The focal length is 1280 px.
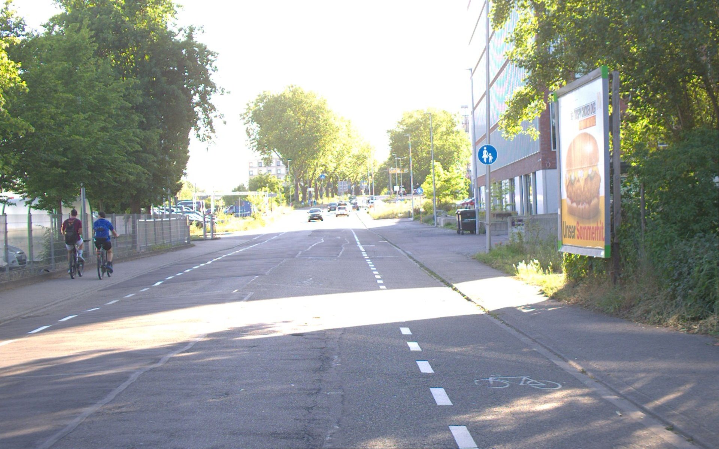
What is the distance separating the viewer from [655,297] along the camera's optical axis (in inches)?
673

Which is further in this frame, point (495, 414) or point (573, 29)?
point (573, 29)

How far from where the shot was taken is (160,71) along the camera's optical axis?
174 feet

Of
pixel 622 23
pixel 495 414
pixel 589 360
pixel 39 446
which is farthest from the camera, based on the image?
pixel 622 23

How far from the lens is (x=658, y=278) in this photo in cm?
1728

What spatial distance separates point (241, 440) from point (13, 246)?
77.1 ft

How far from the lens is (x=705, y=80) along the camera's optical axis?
2098 centimetres

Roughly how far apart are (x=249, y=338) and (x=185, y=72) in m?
38.5

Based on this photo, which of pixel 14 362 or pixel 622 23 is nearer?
pixel 14 362

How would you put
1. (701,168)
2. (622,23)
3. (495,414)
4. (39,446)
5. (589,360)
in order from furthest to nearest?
(622,23) > (701,168) > (589,360) > (495,414) > (39,446)

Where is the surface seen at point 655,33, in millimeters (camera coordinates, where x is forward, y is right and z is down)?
(18456, 4298, -2665)

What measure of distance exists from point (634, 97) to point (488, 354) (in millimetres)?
7616

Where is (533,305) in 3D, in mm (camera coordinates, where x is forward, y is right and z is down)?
(22311, 3064, 1475)

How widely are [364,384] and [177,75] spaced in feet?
143

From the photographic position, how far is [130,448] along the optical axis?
27.4 ft

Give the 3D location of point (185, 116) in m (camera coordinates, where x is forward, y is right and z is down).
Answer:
(53.44, -7.12, -4.27)

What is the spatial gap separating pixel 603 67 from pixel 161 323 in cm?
799

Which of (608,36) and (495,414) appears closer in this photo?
(495,414)

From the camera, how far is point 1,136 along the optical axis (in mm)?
26009

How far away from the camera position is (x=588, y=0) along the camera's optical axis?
891 inches

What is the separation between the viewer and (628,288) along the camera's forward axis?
18.9 metres

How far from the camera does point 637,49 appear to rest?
19.8m

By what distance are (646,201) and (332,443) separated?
11.8 meters
